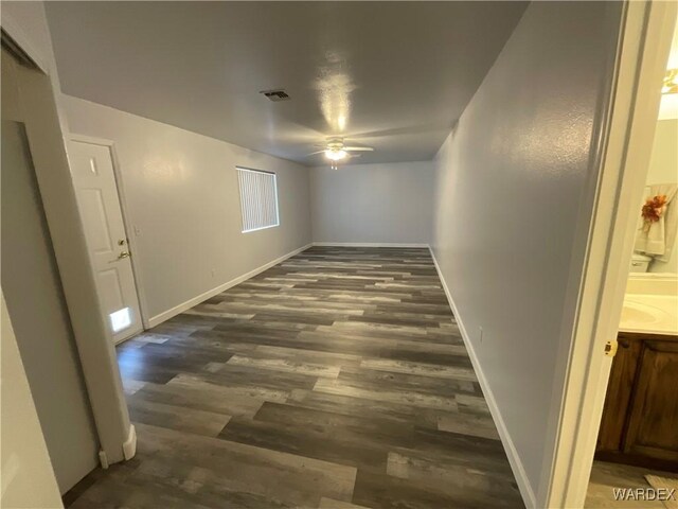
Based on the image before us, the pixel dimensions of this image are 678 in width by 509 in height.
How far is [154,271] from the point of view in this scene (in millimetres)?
3465

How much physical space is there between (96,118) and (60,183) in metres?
2.00

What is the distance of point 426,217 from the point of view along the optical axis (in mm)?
7594

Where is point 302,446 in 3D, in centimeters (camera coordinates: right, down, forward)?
(-22, 117, 174)

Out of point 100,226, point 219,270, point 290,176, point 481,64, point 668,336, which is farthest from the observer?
point 290,176

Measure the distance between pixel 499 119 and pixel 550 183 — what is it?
894 millimetres

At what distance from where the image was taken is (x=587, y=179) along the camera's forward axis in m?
0.92

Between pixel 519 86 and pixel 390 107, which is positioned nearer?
pixel 519 86

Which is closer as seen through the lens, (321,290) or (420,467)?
(420,467)

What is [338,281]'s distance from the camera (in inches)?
199

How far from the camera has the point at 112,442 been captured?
64.7 inches

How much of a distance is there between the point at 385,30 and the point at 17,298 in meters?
2.23

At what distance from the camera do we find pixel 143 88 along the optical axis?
2344mm

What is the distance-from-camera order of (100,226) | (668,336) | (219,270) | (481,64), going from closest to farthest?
1. (668,336)
2. (481,64)
3. (100,226)
4. (219,270)

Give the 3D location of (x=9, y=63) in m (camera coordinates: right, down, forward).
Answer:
(-1.41, -0.82, 1.22)

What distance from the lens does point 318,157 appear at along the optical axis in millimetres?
6254

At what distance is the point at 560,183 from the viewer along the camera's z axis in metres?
1.10

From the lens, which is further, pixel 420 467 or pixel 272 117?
pixel 272 117

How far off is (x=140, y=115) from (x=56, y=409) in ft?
9.69

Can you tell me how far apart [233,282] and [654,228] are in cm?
499

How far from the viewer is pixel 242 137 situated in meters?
4.21

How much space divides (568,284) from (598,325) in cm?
15

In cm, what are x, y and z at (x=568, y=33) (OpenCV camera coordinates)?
(85, -82, 106)
